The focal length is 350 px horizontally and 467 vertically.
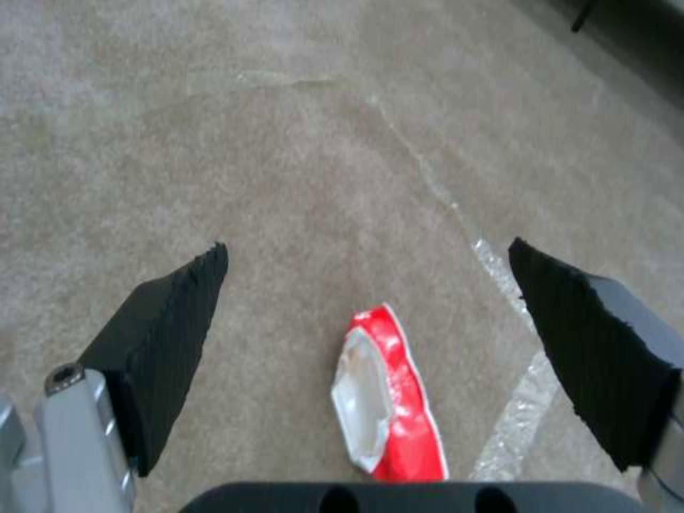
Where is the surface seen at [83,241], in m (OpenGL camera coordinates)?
(-0.295, 0.014, -0.390)

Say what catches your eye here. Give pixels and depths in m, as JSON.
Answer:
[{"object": "wrapper", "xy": [388, 395], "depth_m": 0.323}]

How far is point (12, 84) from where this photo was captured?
18.24 inches

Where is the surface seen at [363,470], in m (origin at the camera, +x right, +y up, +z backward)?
(0.020, -0.161, -0.351)

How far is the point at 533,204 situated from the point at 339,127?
15.10 inches

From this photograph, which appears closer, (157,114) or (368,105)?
(157,114)

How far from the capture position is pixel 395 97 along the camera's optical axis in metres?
0.697

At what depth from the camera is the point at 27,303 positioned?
0.346 m

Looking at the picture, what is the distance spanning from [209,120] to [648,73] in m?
1.456

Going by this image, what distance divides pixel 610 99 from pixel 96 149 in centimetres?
125.5

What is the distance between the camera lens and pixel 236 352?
1.244 ft

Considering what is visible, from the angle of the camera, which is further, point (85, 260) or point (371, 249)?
point (371, 249)

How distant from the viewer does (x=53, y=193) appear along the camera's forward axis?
0.407 metres

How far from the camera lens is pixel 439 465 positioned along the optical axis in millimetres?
357

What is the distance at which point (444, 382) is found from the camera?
0.429 m

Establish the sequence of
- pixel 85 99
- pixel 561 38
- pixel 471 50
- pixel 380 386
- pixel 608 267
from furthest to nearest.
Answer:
pixel 561 38, pixel 471 50, pixel 608 267, pixel 85 99, pixel 380 386

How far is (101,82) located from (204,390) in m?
0.400

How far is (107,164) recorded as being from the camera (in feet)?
1.461
